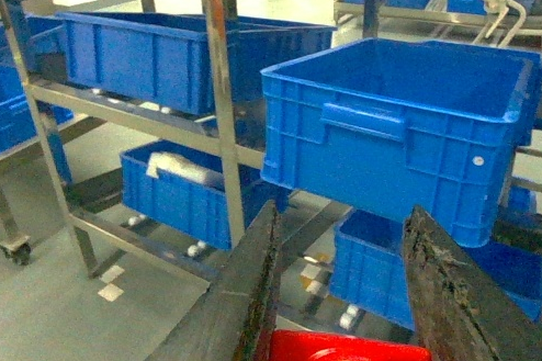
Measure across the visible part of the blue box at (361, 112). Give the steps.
Physical size ~ 32.7 cm
Edge pixels: (263, 83), (511, 156)
Size in the image = sqrt((511 - 263)**2 + (156 - 83)**2) = 259 px
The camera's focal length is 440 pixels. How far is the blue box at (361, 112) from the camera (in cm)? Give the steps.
Distance = focal length * physical size / size in the image = 440 * 32.7 / 259 = 55.6 cm
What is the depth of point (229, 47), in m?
0.743
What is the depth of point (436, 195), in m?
0.525
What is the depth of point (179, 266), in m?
1.097
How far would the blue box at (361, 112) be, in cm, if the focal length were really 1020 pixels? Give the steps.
Distance = focal length * physical size / size in the image = 1020 * 32.7 / 259 = 128.8 cm
